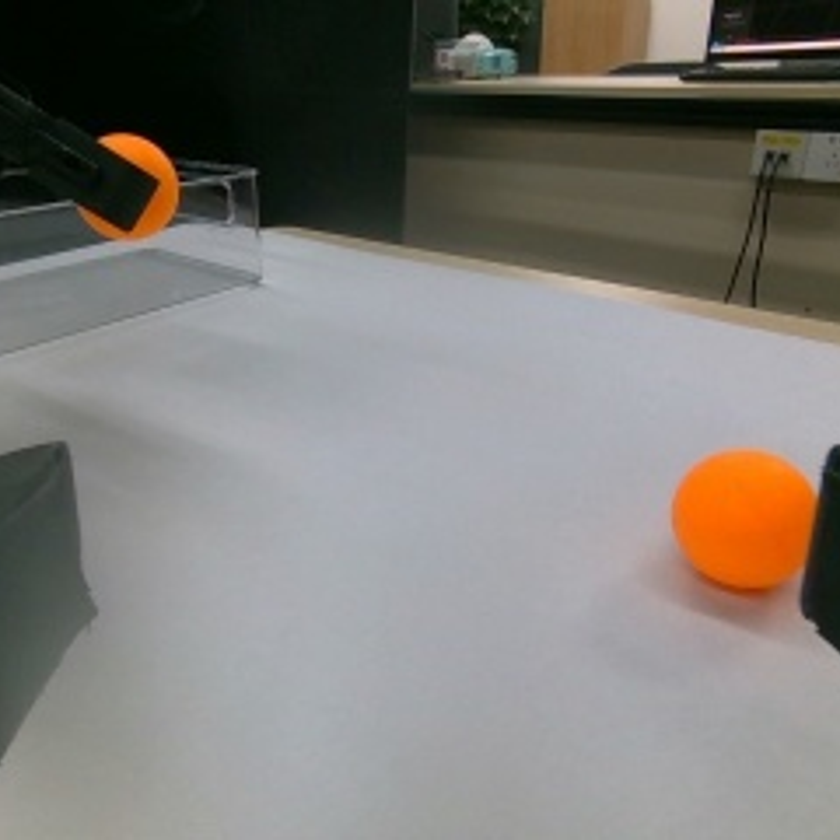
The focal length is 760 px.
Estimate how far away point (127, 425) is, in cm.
33.7
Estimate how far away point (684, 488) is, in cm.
22.1
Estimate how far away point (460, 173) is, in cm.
188.9
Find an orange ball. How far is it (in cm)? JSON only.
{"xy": [743, 502], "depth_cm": 20.6}
